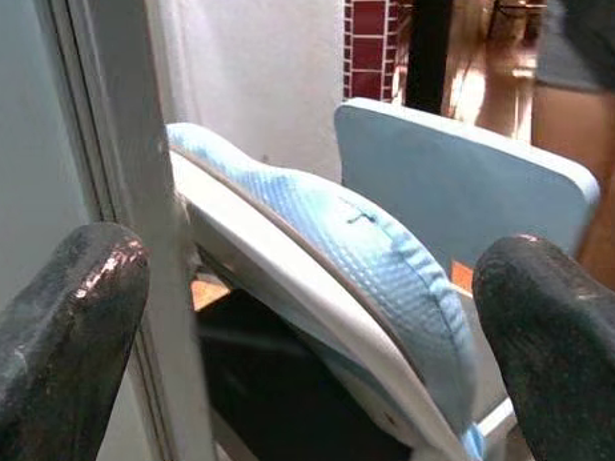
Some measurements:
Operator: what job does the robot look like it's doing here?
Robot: it seems to be handling or placing a cushion on a chair.
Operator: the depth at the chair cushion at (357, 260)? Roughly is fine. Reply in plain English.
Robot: It's roughly 36 centimeters from the lens.
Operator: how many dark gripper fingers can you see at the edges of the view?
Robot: two of them
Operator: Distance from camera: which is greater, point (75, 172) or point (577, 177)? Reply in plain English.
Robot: Point (577, 177) is the farther one.
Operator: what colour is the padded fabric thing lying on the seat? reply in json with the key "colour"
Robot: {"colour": "light blue"}
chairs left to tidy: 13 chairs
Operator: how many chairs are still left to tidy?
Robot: 13 chairs
